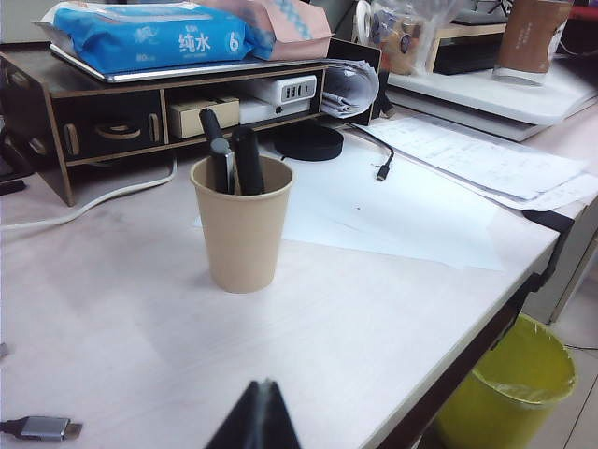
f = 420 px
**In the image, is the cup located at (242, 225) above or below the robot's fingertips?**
Above.

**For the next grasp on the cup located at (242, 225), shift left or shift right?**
Left.

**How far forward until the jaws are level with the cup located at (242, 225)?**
194 mm.

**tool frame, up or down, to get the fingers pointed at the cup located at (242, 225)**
Down.

